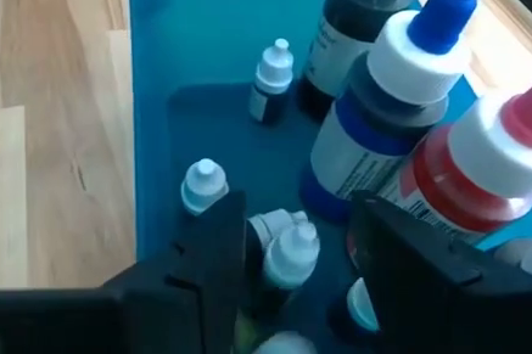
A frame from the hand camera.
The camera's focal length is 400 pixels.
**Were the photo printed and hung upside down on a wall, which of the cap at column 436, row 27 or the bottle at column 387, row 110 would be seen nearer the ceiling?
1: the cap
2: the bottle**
2

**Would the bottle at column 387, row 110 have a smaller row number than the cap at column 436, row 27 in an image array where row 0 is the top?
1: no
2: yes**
1

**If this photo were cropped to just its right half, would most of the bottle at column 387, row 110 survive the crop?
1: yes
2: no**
1

